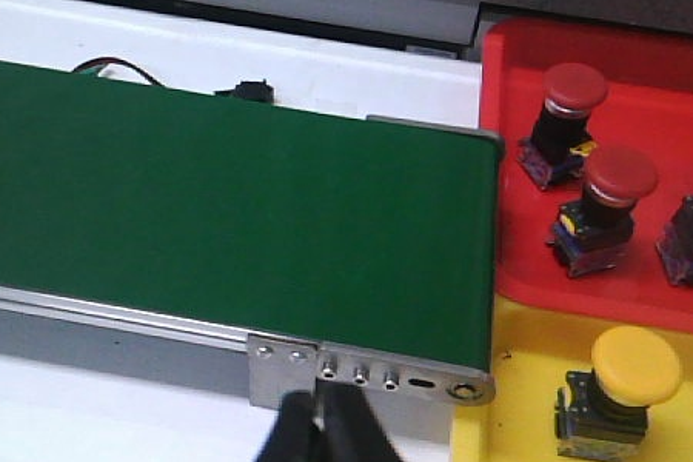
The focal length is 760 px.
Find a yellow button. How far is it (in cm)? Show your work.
Position in the image: (636, 367)
Edges: (593, 366), (679, 366)
Apparent span = 679 - 593 = 86 px
Physical span ≈ 3.6 cm
Depth = focal length * physical span / apparent span = 760 * 3.6 / 86 = 31.8 cm
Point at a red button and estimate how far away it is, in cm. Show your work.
Position in the image: (575, 85)
Edges: (544, 87), (607, 87)
Apparent span = 607 - 544 = 63 px
Physical span ≈ 3.6 cm
Depth = focal length * physical span / apparent span = 760 * 3.6 / 63 = 43.4 cm
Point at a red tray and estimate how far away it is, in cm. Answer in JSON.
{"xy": [692, 100], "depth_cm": 55.7}
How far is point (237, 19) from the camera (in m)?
0.59
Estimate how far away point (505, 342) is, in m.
0.42
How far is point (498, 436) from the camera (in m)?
0.39
